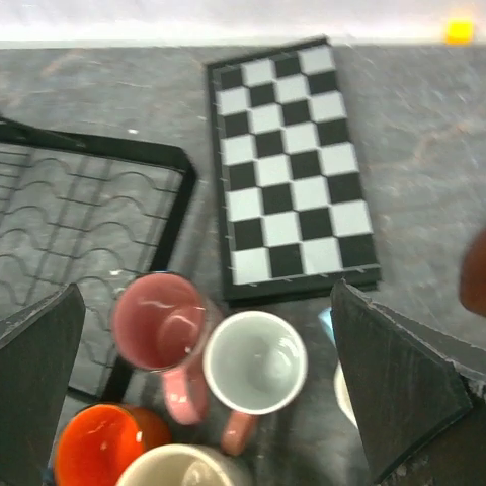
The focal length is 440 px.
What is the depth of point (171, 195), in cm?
52.6
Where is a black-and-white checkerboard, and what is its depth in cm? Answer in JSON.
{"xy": [294, 220], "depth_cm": 46.1}
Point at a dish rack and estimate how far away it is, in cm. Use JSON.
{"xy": [25, 208], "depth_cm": 57.2}
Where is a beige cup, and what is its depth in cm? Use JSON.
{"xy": [178, 465], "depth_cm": 34.2}
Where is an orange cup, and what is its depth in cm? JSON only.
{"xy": [112, 432], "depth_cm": 42.0}
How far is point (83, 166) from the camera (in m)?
0.572
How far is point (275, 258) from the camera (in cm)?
45.0
